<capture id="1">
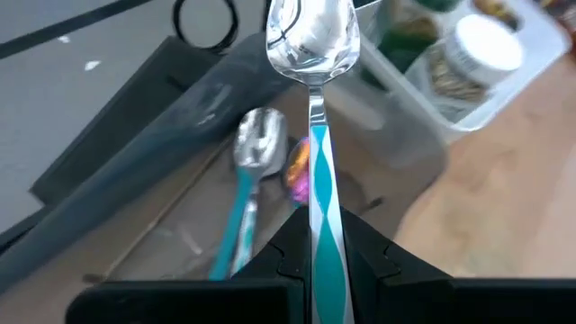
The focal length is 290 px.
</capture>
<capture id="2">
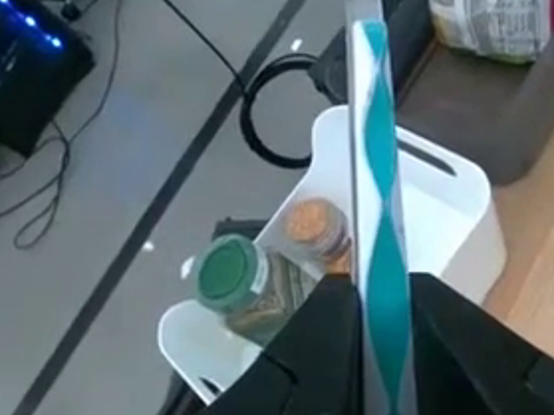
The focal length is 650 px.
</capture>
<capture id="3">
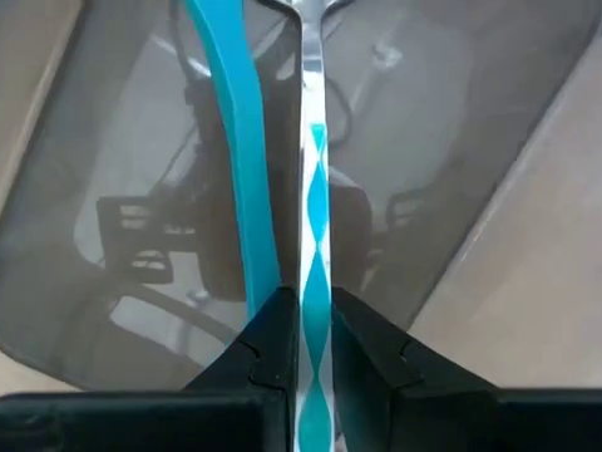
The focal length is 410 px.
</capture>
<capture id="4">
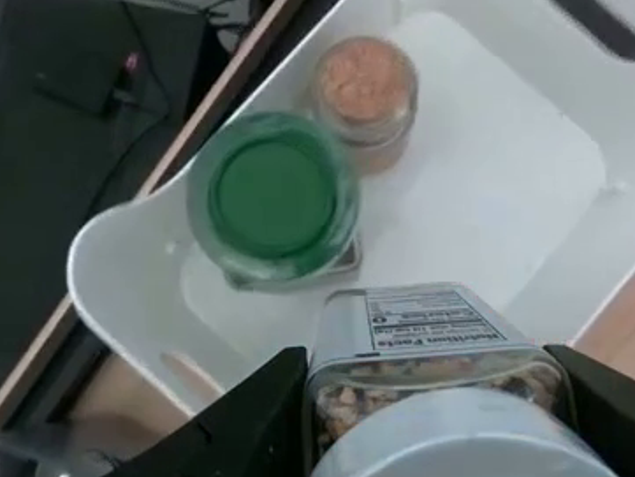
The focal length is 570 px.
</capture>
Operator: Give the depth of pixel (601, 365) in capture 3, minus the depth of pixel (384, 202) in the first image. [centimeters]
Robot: -10.2
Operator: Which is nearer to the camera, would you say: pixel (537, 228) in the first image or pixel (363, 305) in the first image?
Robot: pixel (363, 305) in the first image
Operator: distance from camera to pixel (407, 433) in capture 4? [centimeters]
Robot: 6.1
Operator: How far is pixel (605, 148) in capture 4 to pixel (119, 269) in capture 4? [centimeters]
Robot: 20.7
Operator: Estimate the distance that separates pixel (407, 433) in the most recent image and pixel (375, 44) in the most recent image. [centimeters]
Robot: 16.7
